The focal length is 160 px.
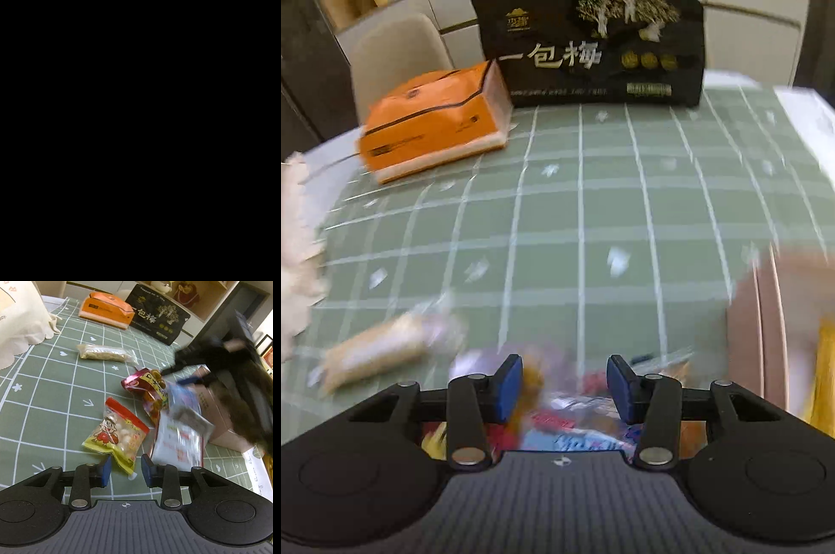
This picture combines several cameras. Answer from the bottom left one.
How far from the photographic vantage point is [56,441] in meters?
0.150

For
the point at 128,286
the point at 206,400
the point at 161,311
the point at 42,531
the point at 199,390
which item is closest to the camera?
the point at 42,531

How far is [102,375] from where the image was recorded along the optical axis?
0.252 m

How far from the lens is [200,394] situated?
37.0 cm

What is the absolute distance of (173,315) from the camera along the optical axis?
1.602ft

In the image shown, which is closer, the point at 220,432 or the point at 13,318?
the point at 13,318

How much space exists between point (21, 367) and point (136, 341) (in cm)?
33.1

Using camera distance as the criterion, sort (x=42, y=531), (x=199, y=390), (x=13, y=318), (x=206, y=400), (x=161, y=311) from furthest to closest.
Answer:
1. (x=161, y=311)
2. (x=199, y=390)
3. (x=206, y=400)
4. (x=13, y=318)
5. (x=42, y=531)

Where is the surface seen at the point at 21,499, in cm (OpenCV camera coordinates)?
(-5.2, 3.8, 5.0)

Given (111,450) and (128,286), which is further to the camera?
(128,286)

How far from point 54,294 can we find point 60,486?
1.204 metres

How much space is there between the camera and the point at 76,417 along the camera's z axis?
181 mm

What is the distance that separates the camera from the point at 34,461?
4.92 inches

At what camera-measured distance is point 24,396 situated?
155 millimetres

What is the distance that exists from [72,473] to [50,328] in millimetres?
302

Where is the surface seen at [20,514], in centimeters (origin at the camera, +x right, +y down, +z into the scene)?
(-4.7, 4.0, 4.2)

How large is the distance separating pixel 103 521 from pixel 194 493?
54 millimetres

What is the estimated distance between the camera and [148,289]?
0.407 metres

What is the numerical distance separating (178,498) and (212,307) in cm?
165.8

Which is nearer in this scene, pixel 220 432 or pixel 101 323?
pixel 220 432

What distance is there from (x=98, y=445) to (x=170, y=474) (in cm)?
9.9

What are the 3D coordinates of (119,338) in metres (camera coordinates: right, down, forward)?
(-0.041, -0.207, 0.374)

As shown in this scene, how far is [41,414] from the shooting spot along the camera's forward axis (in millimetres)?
157
